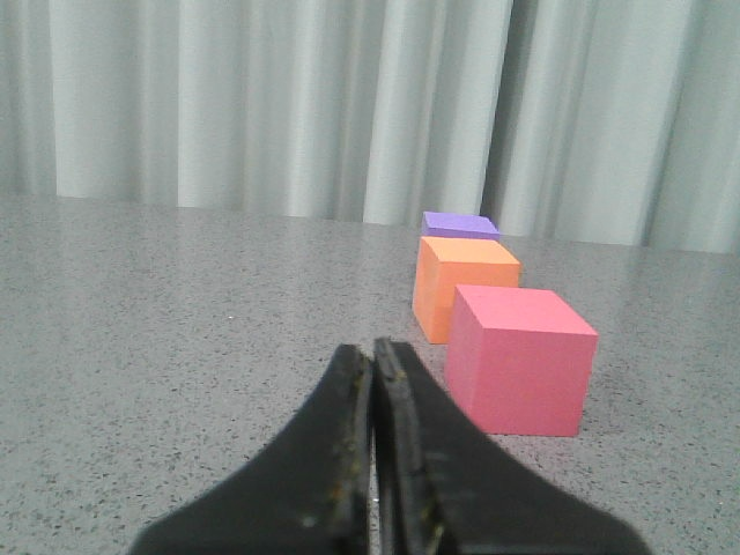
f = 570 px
- point (x=409, y=187) camera distance: 72 centimetres
- point (x=238, y=346)/point (x=6, y=109) farther from lens: point (x=6, y=109)
- viewer distance to point (x=249, y=442): 27 centimetres
- deeper of point (x=149, y=480) and point (x=637, y=463): point (x=637, y=463)
- depth reading for point (x=681, y=313): 50 centimetres
